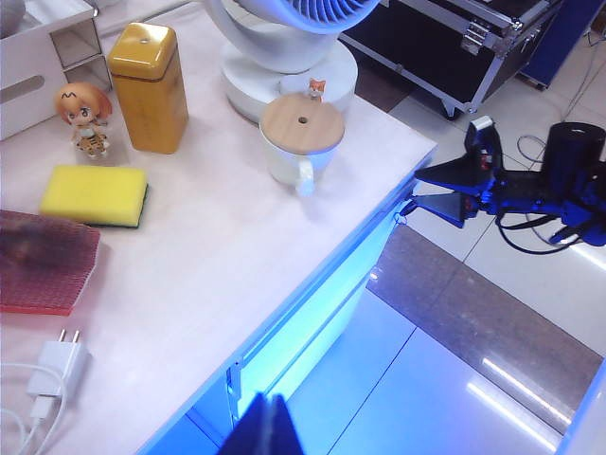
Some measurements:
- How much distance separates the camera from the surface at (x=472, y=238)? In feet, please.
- Measured from the camera, the surface at (x=472, y=238) is 5.0 ft away.
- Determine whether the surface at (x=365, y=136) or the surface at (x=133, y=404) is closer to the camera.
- In the depth comparison of the surface at (x=365, y=136) and the surface at (x=133, y=404), the closer one is the surface at (x=133, y=404).
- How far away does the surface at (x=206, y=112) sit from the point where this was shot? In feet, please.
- Measured from the camera, the surface at (x=206, y=112) is 2.1 ft away.
